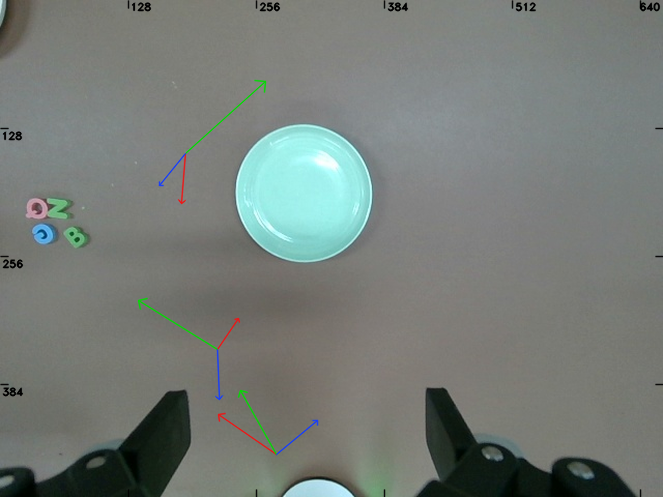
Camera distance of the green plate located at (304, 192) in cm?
Around 60.0cm.

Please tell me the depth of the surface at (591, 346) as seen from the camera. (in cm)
Around 63.7cm.

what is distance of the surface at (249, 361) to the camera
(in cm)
Around 66.0cm.

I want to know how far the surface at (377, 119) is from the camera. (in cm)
Around 58.1cm.

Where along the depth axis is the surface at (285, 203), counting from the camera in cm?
Around 60.4cm.

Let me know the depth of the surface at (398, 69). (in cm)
Around 56.7cm.

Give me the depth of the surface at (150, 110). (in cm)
Around 58.8cm.

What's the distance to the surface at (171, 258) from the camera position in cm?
Around 63.0cm.

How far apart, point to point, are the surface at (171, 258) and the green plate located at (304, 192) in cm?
Around 23.6cm.

